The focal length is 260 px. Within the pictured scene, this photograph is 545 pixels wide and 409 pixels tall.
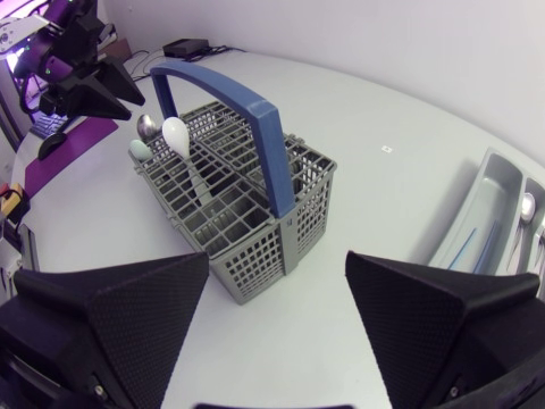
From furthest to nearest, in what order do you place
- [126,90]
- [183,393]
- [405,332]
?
1. [126,90]
2. [183,393]
3. [405,332]

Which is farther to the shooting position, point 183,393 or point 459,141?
point 459,141

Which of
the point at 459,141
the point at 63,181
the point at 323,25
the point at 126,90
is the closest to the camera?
the point at 126,90

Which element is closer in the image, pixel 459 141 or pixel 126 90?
pixel 126 90

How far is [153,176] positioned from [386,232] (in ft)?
0.96

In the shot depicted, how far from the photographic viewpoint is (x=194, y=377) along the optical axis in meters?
0.22

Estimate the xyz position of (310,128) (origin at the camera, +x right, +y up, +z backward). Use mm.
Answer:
(74, 146, -483)

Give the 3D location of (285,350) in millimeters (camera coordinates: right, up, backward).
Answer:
(13, -153, -240)

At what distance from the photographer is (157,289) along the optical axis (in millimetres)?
62

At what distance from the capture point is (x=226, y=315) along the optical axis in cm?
27.1

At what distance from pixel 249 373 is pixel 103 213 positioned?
1.175 ft

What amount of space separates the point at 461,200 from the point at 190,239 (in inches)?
15.50

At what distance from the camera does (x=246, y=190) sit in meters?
0.23

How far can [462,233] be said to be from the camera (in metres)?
0.29

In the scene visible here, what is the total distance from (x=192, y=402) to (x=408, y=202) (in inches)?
15.05

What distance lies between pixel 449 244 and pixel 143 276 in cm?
30.3

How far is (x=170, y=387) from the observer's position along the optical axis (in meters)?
0.21

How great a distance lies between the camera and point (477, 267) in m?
0.26

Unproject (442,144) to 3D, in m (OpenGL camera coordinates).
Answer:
(0.337, 0.115, -0.423)

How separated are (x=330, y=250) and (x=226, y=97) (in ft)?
0.74

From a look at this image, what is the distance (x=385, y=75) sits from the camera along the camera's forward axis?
58.0 cm

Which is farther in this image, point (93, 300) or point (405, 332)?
point (405, 332)

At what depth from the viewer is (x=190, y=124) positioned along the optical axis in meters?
0.31
